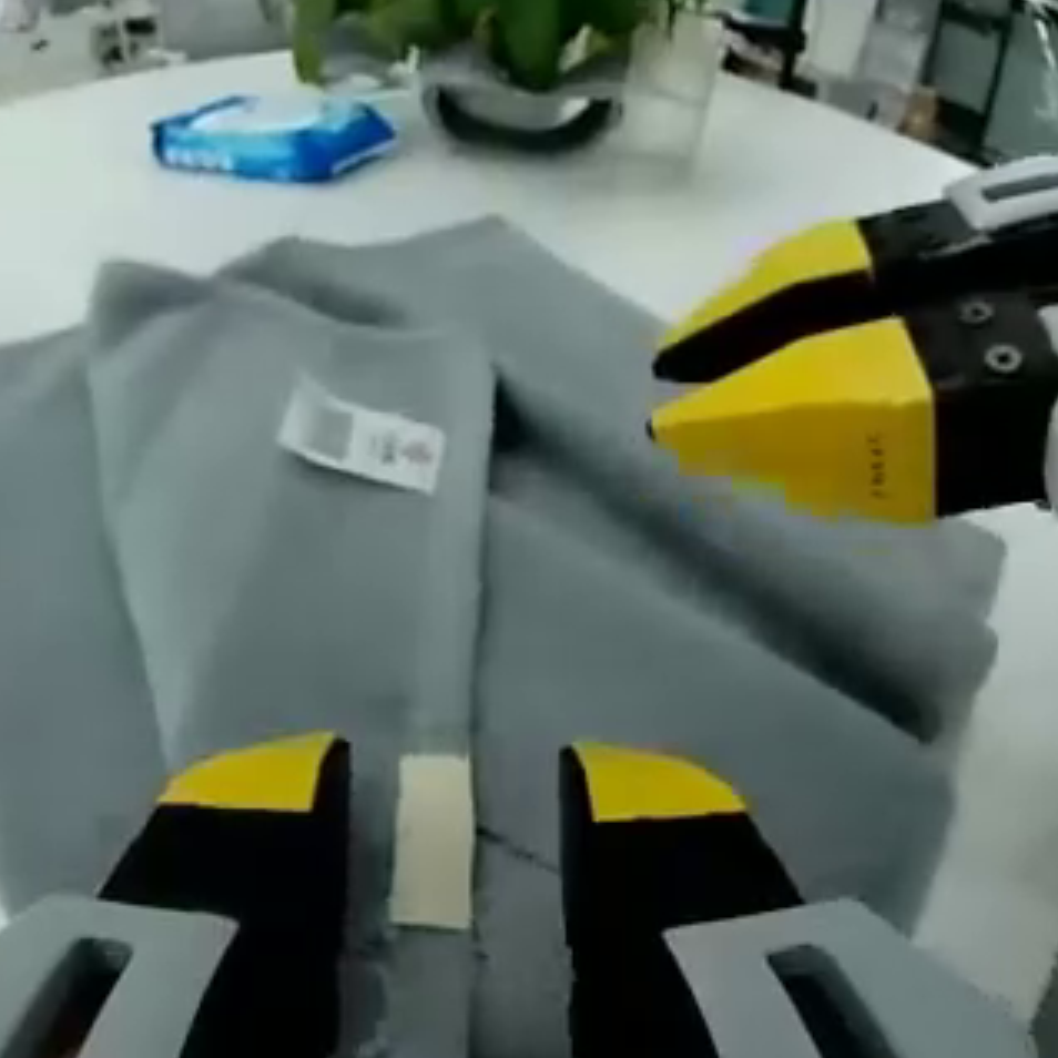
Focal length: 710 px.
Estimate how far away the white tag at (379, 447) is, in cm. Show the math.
Actual size ≈ 4.9 cm
Opposite edges: (289, 413), (438, 470)
Size in the image = √((438 − 289)² + (470 − 413)²) = 160 px
Distance = focal length × actual size ÷ size in the image = 710 × 4.9 ÷ 160 = 21.7 cm
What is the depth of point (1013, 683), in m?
0.171
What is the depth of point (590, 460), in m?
0.210
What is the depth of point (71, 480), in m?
0.217
